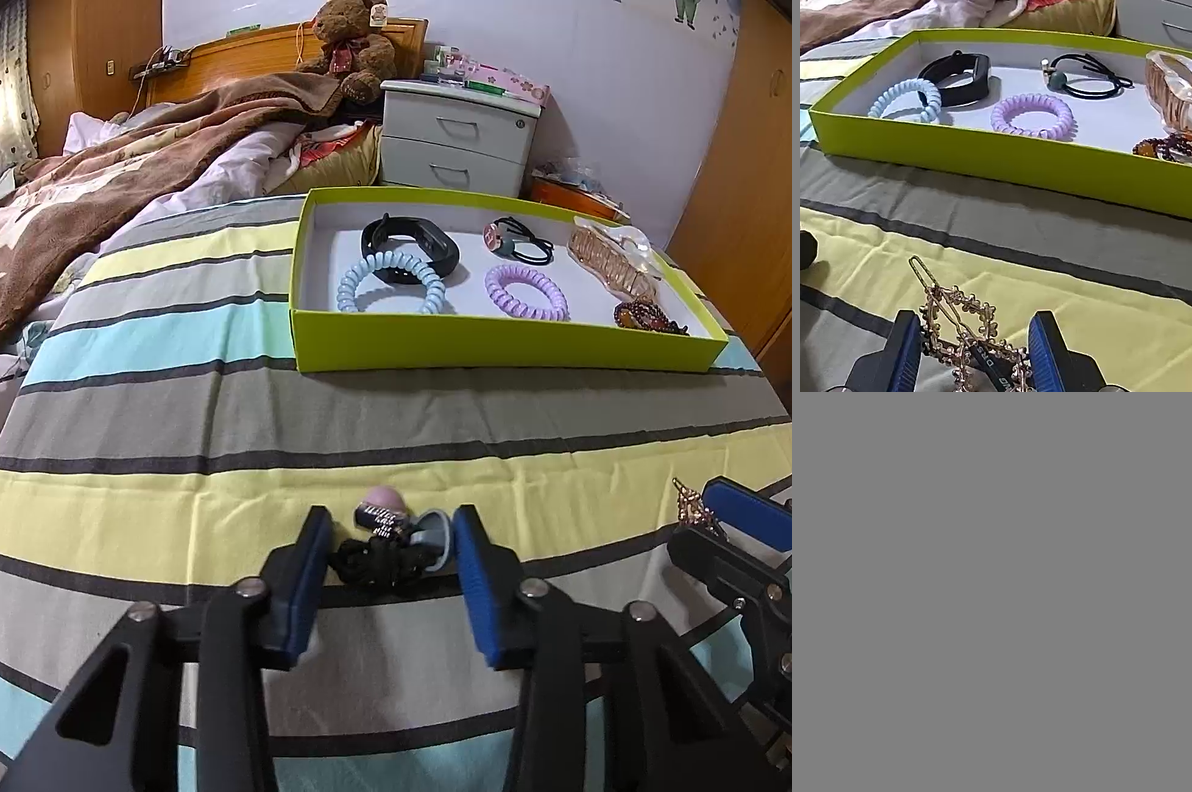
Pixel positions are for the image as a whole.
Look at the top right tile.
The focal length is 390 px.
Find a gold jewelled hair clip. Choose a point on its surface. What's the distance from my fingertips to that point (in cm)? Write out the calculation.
Where the fingertips would meet: pixel (974, 333), depth ≈ 12.9 cm
Gold jewelled hair clip: pixel (974, 344), depth ≈ 12.0 cm
Ahead = object depth − fingertip depth = 12.0 − 12.9 = -0.9 cm
Right of the fingertips ≈ 0.0 cm
Down from the fingertips ≈ 0.1 cm
Straight-line distance = √(ahead² + right² + down²) = √((-0.9)² + 0.0² + 0.1²) = 0.9 cm
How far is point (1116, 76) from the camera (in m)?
0.274
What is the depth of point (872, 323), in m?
0.157
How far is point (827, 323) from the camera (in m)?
0.158
